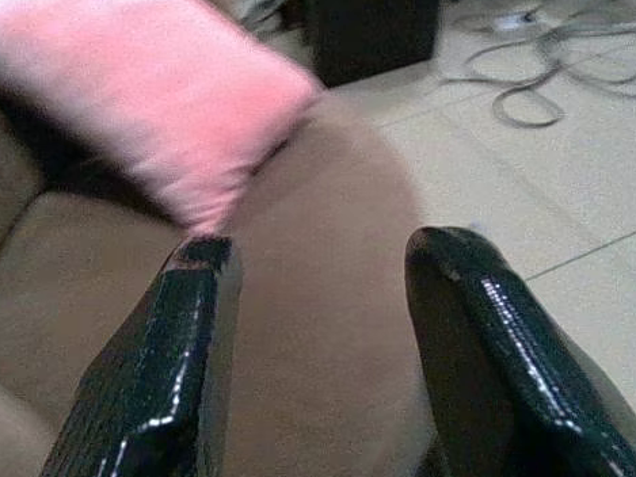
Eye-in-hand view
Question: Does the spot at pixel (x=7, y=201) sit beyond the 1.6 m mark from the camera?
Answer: No

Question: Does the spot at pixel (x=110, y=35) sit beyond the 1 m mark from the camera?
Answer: No

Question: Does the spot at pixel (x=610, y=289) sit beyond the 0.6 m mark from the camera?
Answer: Yes

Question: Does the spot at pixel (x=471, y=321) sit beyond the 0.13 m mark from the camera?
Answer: No

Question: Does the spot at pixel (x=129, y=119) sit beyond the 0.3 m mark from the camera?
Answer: Yes

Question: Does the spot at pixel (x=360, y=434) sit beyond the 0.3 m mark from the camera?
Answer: Yes

